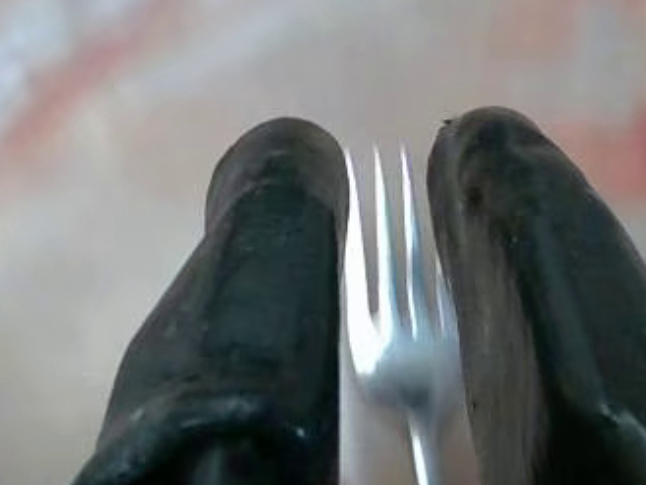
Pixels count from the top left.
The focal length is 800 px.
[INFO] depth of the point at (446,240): 9.5 centimeters
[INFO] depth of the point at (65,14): 22.8 centimeters
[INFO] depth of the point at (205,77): 20.9 centimeters
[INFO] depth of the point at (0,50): 22.0 centimeters
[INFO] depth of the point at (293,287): 6.5 centimeters
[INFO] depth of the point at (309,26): 22.0 centimeters
